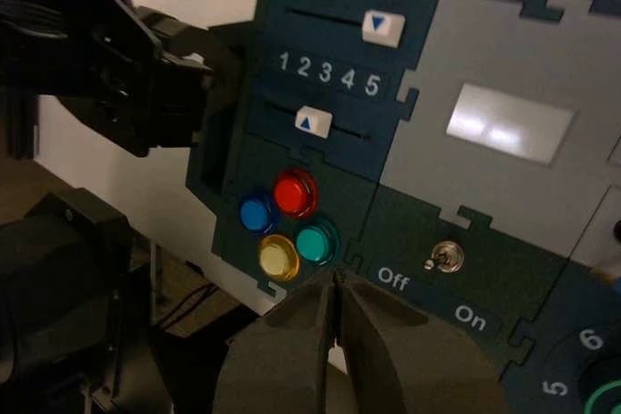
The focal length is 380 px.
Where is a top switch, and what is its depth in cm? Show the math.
Position in the image: (447, 256)
Endpoints: (430, 254), (464, 259)
Size in the image = √((464 − 430)² + (259 − 254)²) = 34 px
True size ≈ 1.7 cm
Distance = focal length × true size ÷ size in the image = 380 × 1.7 ÷ 34 = 19.0 cm
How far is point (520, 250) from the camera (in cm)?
18.8
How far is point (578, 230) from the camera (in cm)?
17.4
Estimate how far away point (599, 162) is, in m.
0.165
